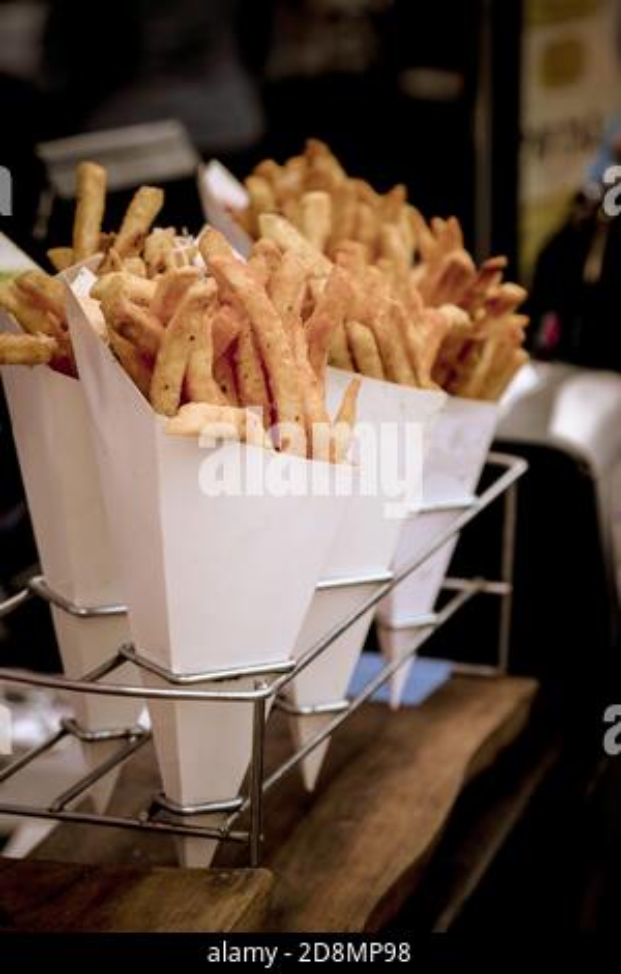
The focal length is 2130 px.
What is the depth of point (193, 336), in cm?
82.4
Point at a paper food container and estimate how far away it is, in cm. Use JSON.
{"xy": [205, 562], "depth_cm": 85.2}
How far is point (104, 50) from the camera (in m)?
1.403
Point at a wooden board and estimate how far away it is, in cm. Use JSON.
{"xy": [350, 807], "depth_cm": 101.8}
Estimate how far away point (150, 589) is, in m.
0.861
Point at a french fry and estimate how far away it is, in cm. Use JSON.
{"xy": [292, 322], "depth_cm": 87.3}
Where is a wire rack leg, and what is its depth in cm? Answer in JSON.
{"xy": [508, 577], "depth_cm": 116.9}
